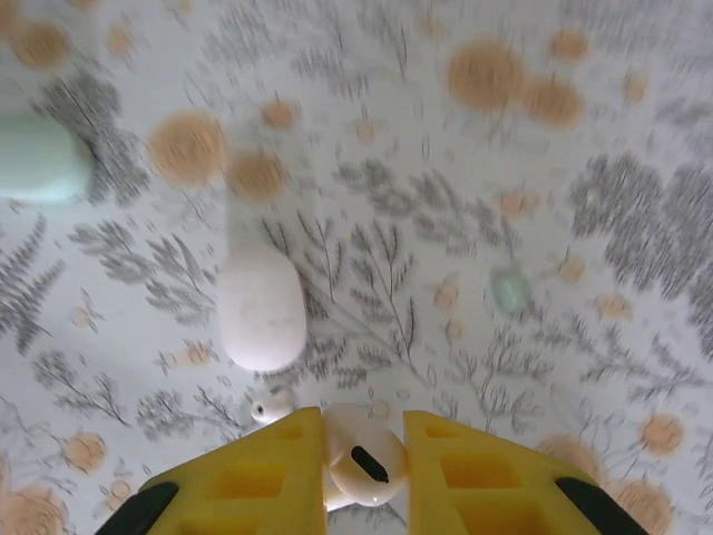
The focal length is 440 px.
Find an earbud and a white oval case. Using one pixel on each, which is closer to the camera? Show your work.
Earbud: at (362, 461), depth ≈ 8.2 cm
White oval case: at (262, 307), depth ≈ 19.7 cm
Compare the depths: 8.2 < 19.7
Closer to the camera: earbud
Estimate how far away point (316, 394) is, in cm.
21.8
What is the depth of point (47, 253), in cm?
22.6
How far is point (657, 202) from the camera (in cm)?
24.0
